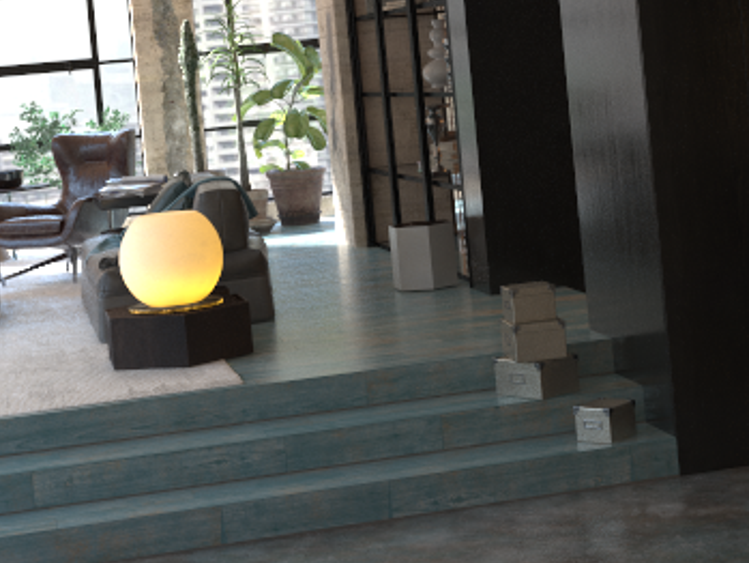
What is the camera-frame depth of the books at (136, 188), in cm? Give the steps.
Edge pixels: (97, 191), (159, 190)
True size parallel to the image plane ≈ 38.1 cm
Size in the image = √((159 − 97)² + (191 − 190)²) = 62 px
Focal length ≈ 1900 px
Depth = focal length × true size / size in the image = 1900 × 38.1 / 62 = 1167.6 cm
